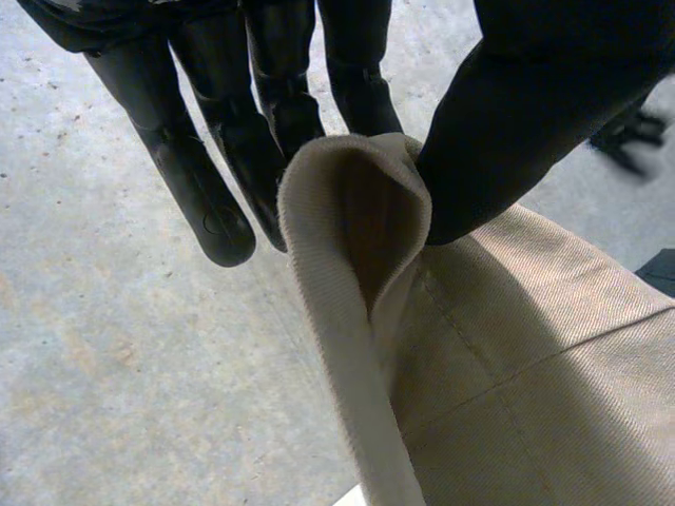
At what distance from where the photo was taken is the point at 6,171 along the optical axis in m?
0.64

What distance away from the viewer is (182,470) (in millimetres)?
653

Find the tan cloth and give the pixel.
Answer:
(506,348)

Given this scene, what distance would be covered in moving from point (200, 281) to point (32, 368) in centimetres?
27.1

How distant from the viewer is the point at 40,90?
0.67 metres

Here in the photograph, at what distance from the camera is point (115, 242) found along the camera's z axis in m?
0.67

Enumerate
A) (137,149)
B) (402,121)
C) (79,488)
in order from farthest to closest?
(402,121) > (137,149) > (79,488)

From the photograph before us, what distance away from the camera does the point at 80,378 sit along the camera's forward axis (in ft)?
2.06

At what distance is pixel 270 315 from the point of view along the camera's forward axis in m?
0.74

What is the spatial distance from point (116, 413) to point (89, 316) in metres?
0.16

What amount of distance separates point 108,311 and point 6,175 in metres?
0.26

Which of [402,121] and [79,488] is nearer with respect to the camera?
[79,488]

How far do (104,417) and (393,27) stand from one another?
3.151ft

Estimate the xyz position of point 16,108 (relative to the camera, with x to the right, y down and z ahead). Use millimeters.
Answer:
(-517, -239, 659)

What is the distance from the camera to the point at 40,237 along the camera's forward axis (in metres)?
0.64

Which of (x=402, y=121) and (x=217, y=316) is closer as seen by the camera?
(x=217, y=316)

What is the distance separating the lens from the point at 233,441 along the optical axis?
0.69 meters

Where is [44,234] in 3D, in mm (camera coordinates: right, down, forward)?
(-460, -35, 642)
